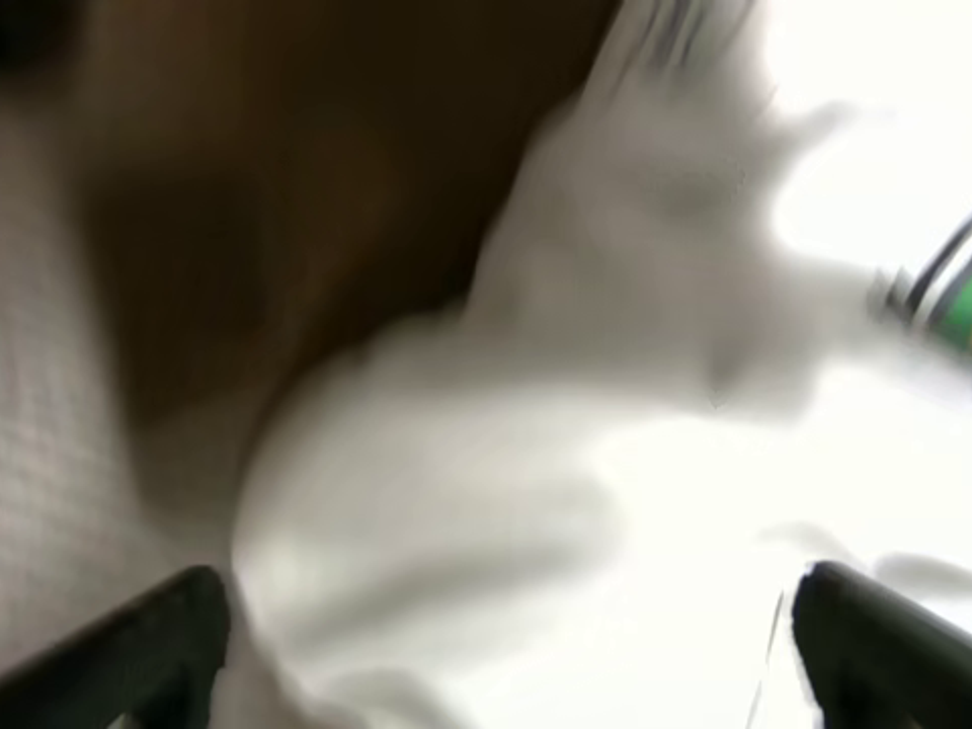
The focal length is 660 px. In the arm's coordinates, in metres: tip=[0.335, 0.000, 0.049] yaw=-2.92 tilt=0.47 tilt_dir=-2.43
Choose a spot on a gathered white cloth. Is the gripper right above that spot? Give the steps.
Gathered white cloth: pixel (559, 478)
Spot straight below the gripper: (407, 467)
Offset right in the image ≈ 0.037 m
Offset up in the image ≈ -0.008 m
Image right, in the arm's axes = (cos(yaw), sin(yaw)) = (cos(-2.92), sin(-2.92)) = (-0.976, -0.220)
Image up, in the arm's axes = (-sin(yaw), cos(yaw)) = (0.220, -0.976)
Move = offset right × image right + offset up × image up = 0.037 × (-0.976, -0.220) + (-0.008) × (0.220, -0.976) = (-0.038, 0.000) m
Goal = tip + move = (0.335, 0.000) + (-0.038, 0.000) = (0.297, 0.000) m
Length of the move = √((-0.038)² + 0.000²) = 0.038 m
Lined up (within 0.02 m)? 0.038 ≥ 0.02, so no
